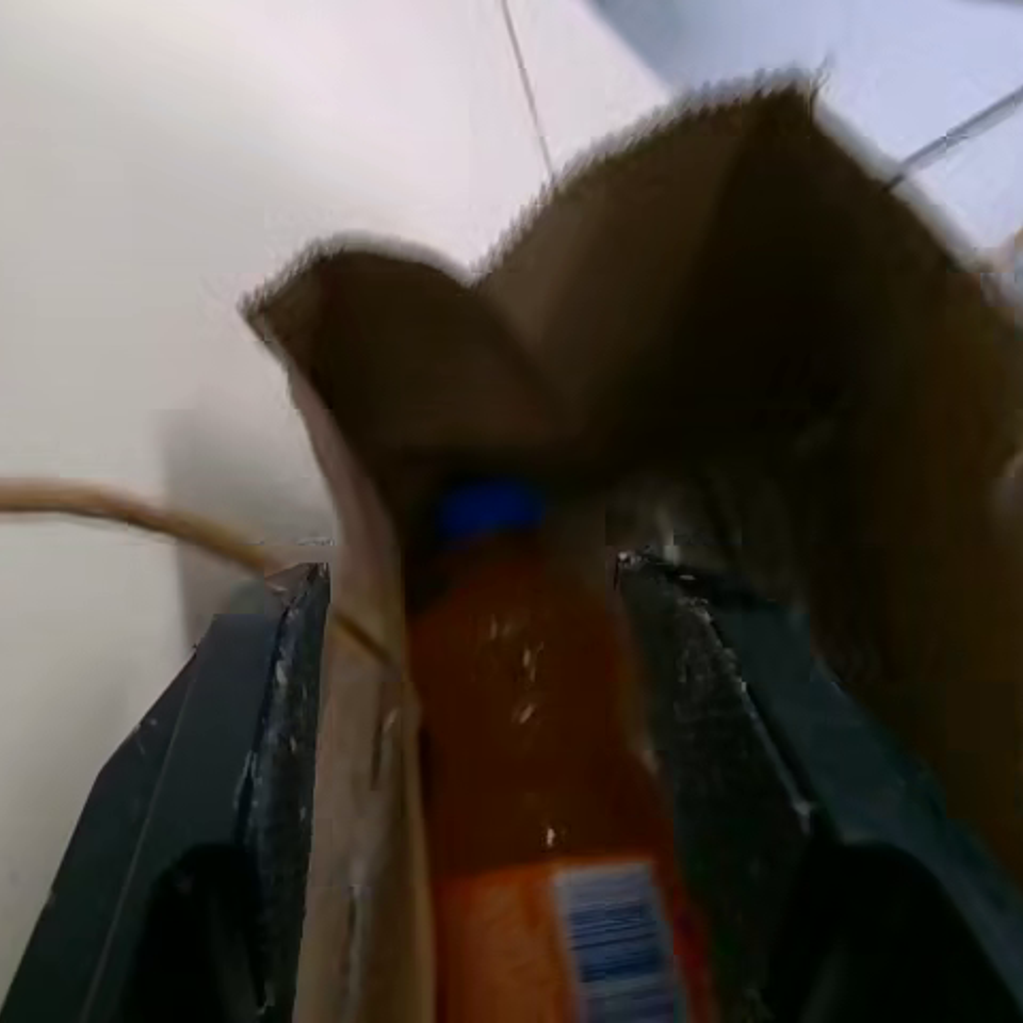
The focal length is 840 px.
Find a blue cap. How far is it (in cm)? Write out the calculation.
Pixel: (497, 506)
Edges: (438, 517), (543, 498)
Size in the image = sqrt((543 - 438)**2 + (517 - 498)**2) = 107 px
Real size ~ 2.3 cm
Depth = focal length * real size / size in the image = 840 * 2.3 / 107 = 18.1 cm
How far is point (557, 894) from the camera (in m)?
0.132
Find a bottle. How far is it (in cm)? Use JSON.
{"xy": [559, 894], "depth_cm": 13.2}
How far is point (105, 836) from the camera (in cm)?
6.1
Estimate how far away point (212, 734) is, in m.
0.067
